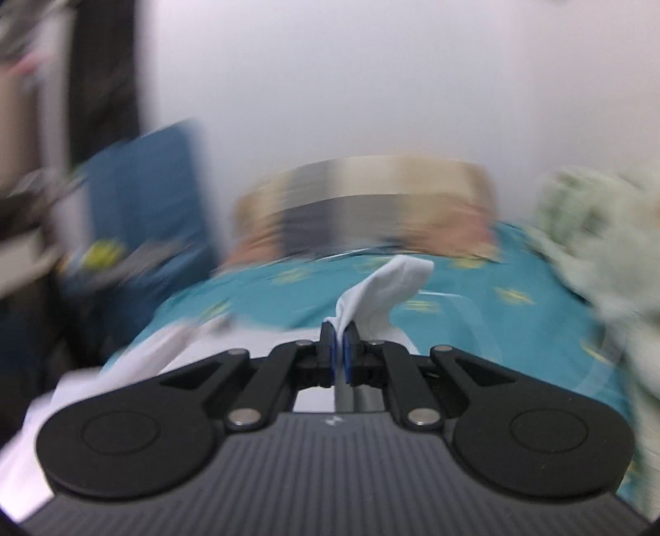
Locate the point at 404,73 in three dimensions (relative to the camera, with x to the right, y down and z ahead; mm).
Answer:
(261, -697, 990)

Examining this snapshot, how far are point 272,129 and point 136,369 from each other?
1.02 m

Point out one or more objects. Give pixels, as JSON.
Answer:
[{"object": "white shirt", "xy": [383, 284]}]

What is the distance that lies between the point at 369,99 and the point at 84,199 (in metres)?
1.41

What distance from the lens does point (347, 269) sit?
0.67 metres

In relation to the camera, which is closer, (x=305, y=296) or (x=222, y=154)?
(x=305, y=296)

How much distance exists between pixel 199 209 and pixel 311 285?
85.7 cm

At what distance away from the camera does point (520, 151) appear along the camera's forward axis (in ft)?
3.31

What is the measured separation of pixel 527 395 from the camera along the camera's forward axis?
57 mm

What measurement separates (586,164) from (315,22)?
3.687ft

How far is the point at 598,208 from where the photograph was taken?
38.5 cm

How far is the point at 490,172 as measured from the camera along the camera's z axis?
3.449ft

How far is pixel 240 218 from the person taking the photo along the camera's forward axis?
1.13 m

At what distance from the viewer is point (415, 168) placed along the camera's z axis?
916 mm

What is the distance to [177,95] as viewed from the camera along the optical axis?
112.6cm

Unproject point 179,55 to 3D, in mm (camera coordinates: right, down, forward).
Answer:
(-719, -937, 1056)

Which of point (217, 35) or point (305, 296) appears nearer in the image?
point (305, 296)
